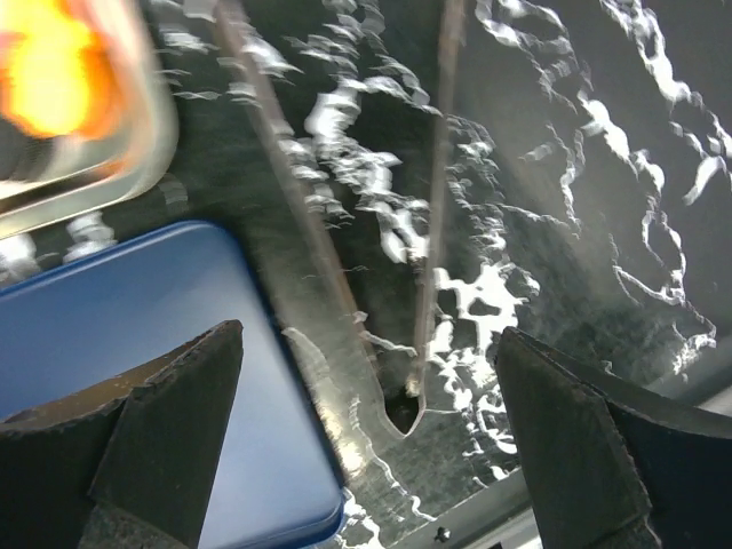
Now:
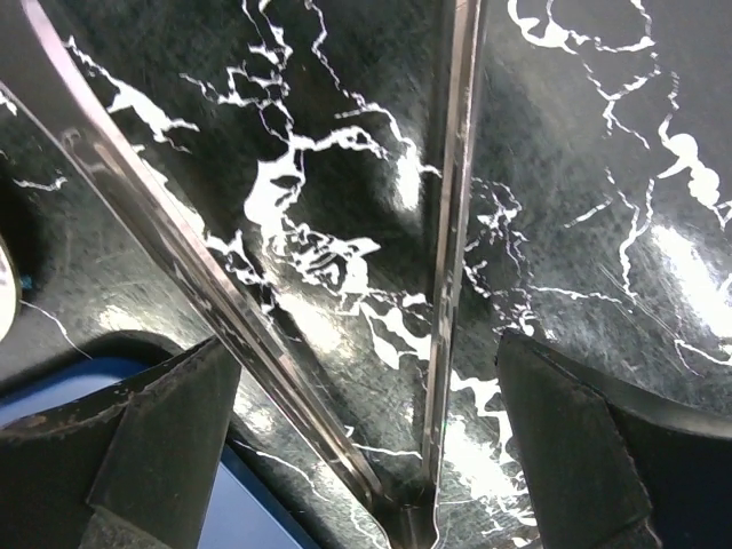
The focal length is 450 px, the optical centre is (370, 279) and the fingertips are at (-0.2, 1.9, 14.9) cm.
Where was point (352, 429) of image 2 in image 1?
[365, 315]
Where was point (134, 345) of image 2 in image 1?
[222, 217]
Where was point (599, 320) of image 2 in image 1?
[551, 240]
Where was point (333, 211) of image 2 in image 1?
[369, 130]
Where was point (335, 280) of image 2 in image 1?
[365, 182]
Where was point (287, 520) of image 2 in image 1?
[303, 393]
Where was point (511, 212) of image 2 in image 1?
[486, 145]
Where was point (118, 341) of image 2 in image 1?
[213, 211]
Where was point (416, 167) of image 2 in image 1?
[427, 108]
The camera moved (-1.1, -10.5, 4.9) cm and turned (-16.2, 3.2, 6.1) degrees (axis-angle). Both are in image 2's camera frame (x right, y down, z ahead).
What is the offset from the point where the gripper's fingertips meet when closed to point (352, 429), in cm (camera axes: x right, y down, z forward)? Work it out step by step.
In image 1: (365, 315)
Lens distortion: small
With the camera's turn undone = (365, 315) rotated by (16.2, -3.2, -6.1) degrees = (336, 188)
Parallax in y = 188 − 429 = -241 px
Pixels from centre = 188 − 279 = -91 px
Depth = (focal length × move down − pixels from centre × move ahead) ÷ parallax = (450 × (-10.5) − (-91) × 4.9) ÷ (-241) = (-4725 − (-445.9)) ÷ (-241) = -4279.1 ÷ (-241) = 17.8 cm
Right of the camera = (x − centre x) × depth ÷ focal length = (352 − 370) × 17.8 ÷ 450 = -0.7 cm
Down from the camera = (y − centre y) × depth ÷ focal length = (429 − 279) × 17.8 ÷ 450 = 5.9 cm
Offset = (right, down, depth) − fingertips = (-0.7, 5.9, 17.8) − (-0.2, 1.9, 14.9) = (-0.5, 4.0, 2.9) cm
Is that point where the fingertips would close? no
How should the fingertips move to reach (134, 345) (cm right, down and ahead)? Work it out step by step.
In image 1: (222, 217)
Lens distortion: small
With the camera's turn undone = (222, 217) rotated by (16.2, -3.2, -6.1) degrees = (167, 95)
Parallax in y = 95 − 345 = -250 px
Pixels from centre = 95 − 279 = -184 px
Depth = (focal length × move down − pixels from centre × move ahead) ÷ parallax = (450 × (-10.5) − (-184) × 4.9) ÷ (-250) = (-4725 − (-901.6)) ÷ (-250) = -3823.4 ÷ (-250) = 15.3 cm
Right of the camera = (x − centre x) × depth ÷ focal length = (134 − 370) × 15.3 ÷ 450 = -8.0 cm
Down from the camera = (y − centre y) × depth ÷ focal length = (345 − 279) × 15.3 ÷ 450 = 2.2 cm
Offset = (right, down, depth) − fingertips = (-8.0, 2.2, 15.3) − (-0.2, 1.9, 14.9) = (-7.8, 0.3, 0.4) cm
Is that point where the fingertips would close? no
